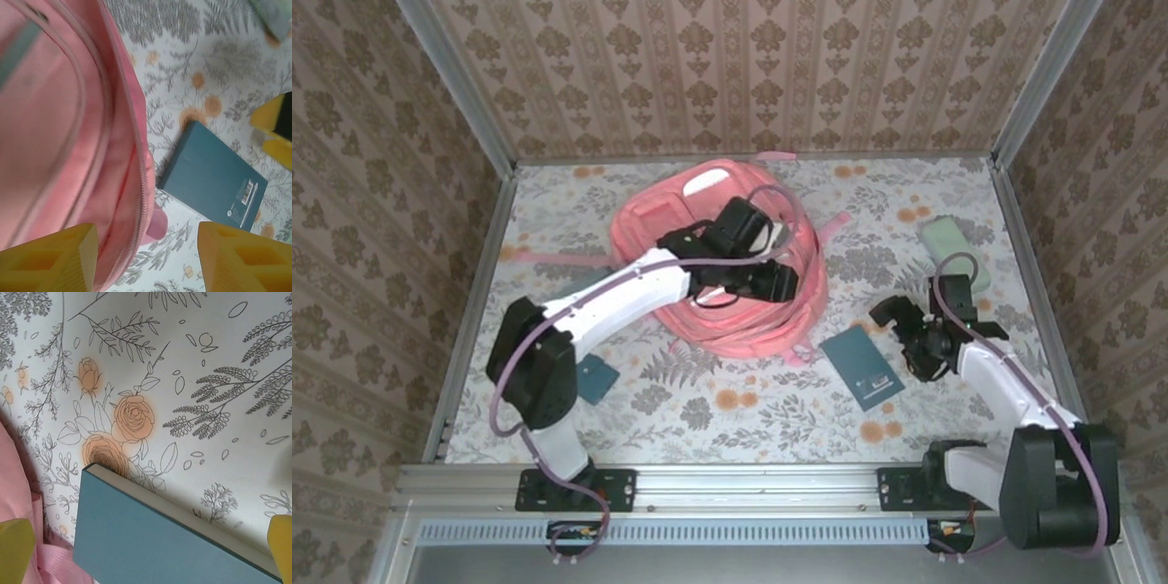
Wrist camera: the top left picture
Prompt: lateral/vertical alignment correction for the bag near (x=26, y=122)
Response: Left by 74 mm, then up by 22 mm.

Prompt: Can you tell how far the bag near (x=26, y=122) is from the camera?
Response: 145 mm.

